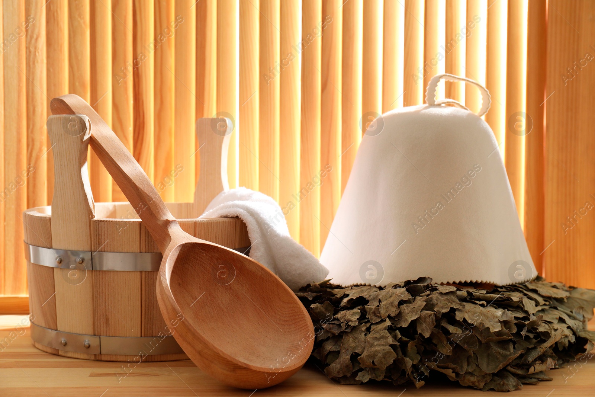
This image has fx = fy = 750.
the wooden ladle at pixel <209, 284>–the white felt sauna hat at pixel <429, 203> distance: 28.7 cm.
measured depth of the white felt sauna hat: 91.8 cm.
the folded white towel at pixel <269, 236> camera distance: 89.0 cm.
